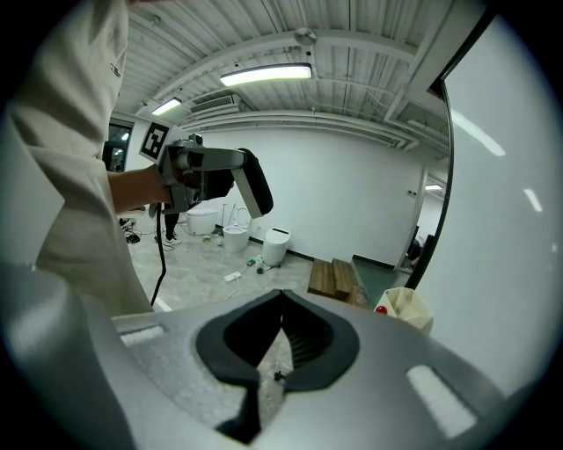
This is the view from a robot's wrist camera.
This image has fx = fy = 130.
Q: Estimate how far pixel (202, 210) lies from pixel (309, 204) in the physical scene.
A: Looks like 2.20 m.
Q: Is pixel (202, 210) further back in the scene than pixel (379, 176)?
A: yes
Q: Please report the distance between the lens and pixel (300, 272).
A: I'd estimate 2.11 m.
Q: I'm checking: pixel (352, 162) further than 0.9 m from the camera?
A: yes
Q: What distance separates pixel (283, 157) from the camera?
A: 2.40 m from the camera.
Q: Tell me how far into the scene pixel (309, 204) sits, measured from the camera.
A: I'd estimate 2.41 m.
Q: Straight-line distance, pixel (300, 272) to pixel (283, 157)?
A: Straight line: 2.13 m.
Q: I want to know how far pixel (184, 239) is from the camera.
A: Its depth is about 2.17 m.
